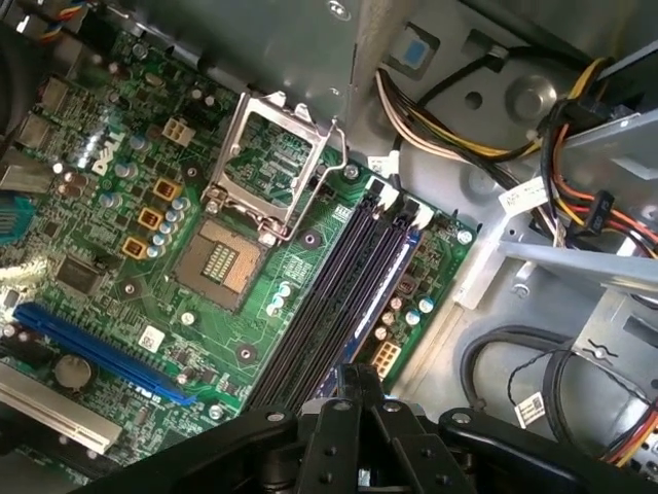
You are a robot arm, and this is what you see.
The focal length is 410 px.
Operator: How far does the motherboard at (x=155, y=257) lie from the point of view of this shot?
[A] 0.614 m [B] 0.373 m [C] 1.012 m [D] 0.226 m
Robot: [D]
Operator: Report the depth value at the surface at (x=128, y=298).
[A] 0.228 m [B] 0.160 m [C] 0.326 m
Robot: [A]
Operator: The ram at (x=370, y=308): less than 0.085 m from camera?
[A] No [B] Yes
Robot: [A]
